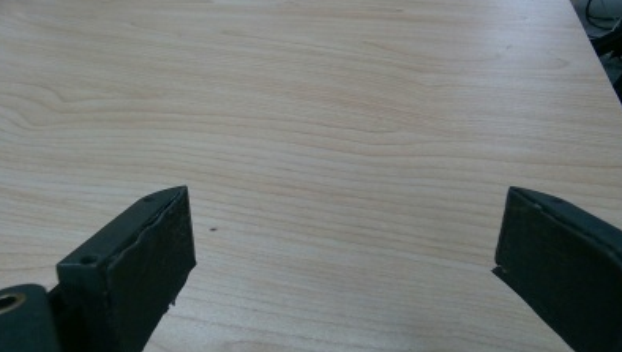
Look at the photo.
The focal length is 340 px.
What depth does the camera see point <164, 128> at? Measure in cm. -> 20.8 centimetres.
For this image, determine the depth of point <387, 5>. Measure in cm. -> About 29.8 centimetres from the camera.
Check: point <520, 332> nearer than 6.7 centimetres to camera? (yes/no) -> no
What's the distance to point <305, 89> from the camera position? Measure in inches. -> I'd say 8.9 inches.
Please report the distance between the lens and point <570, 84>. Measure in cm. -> I'd estimate 21.6 centimetres.
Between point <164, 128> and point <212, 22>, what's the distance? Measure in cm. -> approx 13.4 centimetres
